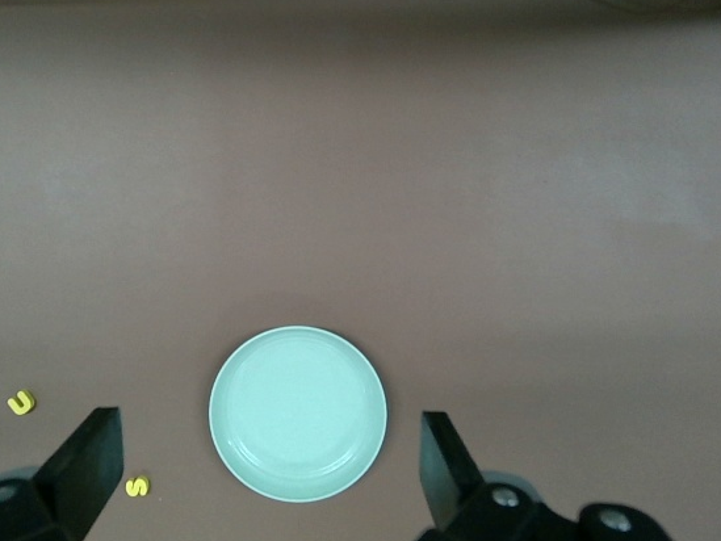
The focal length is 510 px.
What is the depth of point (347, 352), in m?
0.575
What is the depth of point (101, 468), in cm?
13.5
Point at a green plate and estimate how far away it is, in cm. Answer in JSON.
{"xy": [298, 406], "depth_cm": 58.3}
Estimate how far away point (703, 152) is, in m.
0.579
